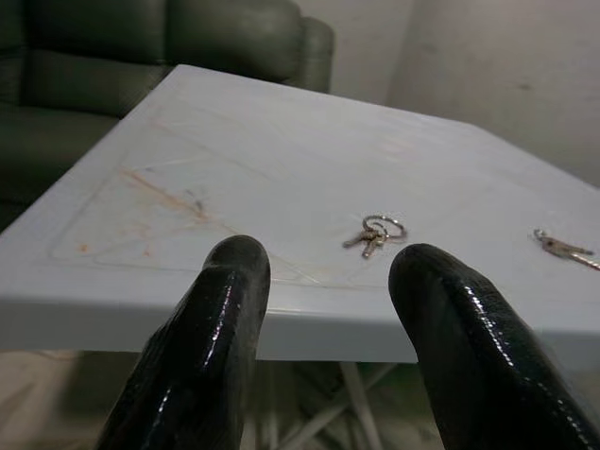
pixel (278,424) minus pixel (312,298) depth (centimetres): 62.6
dist pixel (231,94) to pixel (278,424) (centimetres): 72.7
distance camera to pixel (313,215) (centimetres): 35.3
measured depth of pixel (231,94) (centimetres): 72.6
depth margin pixel (194,72) over pixel (412,186) (centimetres): 31.9
spatial distance pixel (131,147) to pixel (312,298) (centimetres): 27.2
depth of pixel (131,147) (centimetres): 40.1
